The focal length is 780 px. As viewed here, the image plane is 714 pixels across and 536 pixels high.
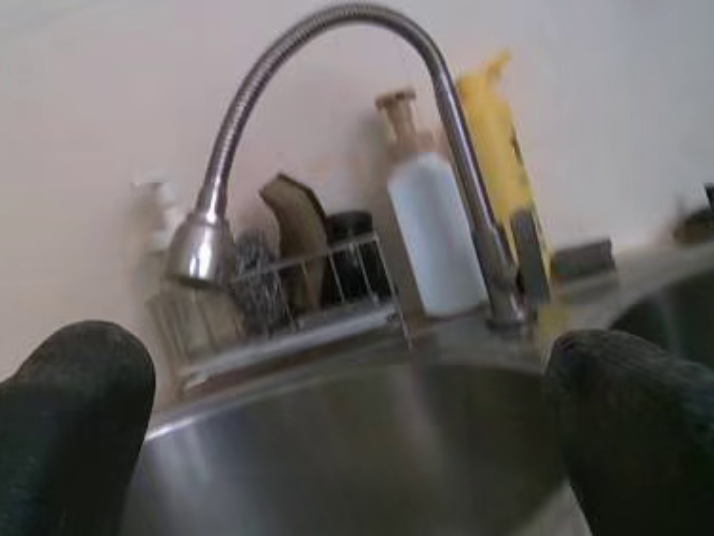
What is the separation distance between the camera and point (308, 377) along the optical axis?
61.7 centimetres

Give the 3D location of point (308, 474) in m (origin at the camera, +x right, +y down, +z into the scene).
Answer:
(-0.038, 0.161, 0.603)

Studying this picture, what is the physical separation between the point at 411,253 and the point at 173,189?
0.222 meters

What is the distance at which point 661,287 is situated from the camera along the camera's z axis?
1.925ft

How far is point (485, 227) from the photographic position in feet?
1.932

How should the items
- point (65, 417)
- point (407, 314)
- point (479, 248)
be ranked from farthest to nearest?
point (407, 314) > point (479, 248) > point (65, 417)

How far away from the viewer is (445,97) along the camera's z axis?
572 millimetres

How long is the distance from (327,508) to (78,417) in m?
0.555

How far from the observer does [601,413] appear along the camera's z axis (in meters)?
0.092

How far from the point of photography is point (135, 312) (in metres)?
0.701

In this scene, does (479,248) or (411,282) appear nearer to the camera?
(479,248)

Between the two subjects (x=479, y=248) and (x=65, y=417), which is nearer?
(x=65, y=417)

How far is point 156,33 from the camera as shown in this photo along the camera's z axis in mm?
681

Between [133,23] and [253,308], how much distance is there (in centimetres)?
27.9

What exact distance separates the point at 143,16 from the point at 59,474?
2.229 ft

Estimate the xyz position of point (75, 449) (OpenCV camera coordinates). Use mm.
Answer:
(-27, 17, 72)

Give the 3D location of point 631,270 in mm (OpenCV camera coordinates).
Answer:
(223, 3, 649)

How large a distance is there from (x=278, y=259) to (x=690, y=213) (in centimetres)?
37.1

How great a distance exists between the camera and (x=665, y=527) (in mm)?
77

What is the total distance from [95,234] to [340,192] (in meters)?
0.226

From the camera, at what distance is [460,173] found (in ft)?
1.926

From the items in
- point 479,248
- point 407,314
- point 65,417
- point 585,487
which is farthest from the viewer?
point 407,314

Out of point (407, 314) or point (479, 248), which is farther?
point (407, 314)
